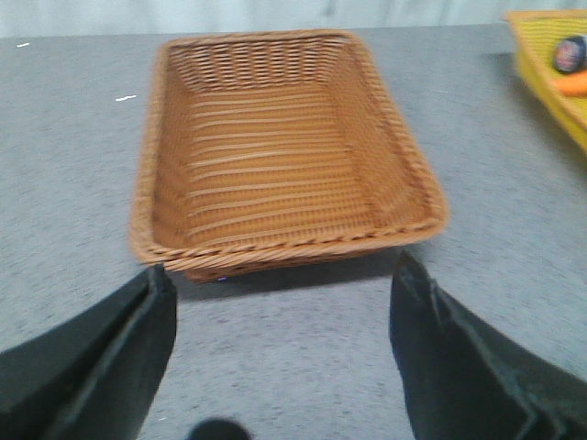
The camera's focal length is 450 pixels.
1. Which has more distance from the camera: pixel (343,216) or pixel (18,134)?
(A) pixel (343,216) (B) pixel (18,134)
(B)
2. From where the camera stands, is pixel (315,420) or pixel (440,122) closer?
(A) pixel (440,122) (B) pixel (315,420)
(B)
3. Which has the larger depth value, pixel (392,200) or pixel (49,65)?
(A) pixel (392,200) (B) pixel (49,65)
(B)
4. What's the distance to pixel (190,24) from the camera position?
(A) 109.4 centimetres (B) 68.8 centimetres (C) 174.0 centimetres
(B)
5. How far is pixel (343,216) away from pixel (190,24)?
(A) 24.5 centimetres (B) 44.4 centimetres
(B)
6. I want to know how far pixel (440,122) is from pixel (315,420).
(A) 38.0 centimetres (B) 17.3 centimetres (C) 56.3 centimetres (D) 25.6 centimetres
(A)
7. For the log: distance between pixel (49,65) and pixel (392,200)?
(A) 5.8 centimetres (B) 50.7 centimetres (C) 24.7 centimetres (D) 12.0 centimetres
(B)
